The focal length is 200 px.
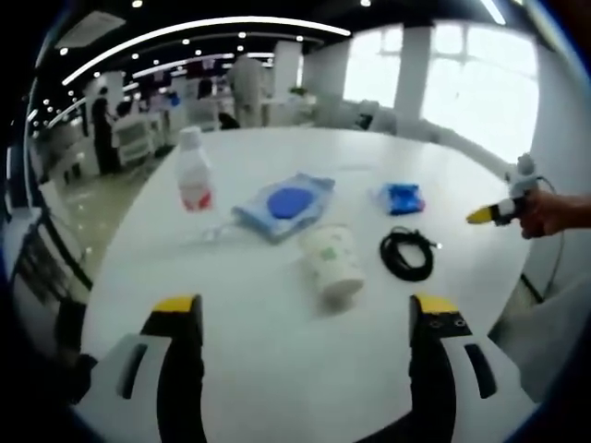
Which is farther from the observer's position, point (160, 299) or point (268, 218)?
point (268, 218)

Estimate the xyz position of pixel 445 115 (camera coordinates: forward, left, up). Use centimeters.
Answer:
(186.2, -191.8, 136.7)

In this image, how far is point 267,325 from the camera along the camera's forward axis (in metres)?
0.20

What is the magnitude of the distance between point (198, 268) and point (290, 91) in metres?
3.66

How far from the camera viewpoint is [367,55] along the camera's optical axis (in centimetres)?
289.7

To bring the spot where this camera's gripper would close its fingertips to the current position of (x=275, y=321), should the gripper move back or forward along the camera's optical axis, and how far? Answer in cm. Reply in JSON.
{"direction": "forward", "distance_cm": 7.6}

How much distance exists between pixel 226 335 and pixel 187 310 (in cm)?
13.6

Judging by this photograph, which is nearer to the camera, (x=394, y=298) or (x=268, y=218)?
(x=394, y=298)

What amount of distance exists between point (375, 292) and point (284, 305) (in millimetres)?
123

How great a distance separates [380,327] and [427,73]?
3273 mm

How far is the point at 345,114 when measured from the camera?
85.00 inches

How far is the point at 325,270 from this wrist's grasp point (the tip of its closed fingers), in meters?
0.09

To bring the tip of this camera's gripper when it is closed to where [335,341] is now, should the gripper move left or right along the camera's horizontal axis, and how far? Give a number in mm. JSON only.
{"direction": "right", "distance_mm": 38}

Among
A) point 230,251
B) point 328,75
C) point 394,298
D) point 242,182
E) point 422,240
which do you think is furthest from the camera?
point 328,75

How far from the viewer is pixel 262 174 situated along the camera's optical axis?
0.50m

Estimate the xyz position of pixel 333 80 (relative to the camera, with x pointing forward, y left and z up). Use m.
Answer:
(4.130, -0.783, 3.512)

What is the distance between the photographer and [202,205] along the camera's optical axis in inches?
9.75

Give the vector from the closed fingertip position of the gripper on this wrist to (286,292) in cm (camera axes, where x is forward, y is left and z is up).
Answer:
(11.1, 1.9, -4.5)

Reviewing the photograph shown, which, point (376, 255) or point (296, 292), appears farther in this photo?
point (376, 255)

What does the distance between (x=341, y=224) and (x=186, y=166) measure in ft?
0.90

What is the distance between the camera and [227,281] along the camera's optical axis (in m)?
0.24

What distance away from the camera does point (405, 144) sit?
111.9cm

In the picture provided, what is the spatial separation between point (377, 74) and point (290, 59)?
9.047 ft

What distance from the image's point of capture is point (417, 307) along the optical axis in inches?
3.30

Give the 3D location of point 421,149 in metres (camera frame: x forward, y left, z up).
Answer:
(1.116, -0.813, 0.468)

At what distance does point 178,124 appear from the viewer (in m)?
2.73

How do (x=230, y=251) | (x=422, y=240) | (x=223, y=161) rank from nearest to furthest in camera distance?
(x=230, y=251)
(x=422, y=240)
(x=223, y=161)
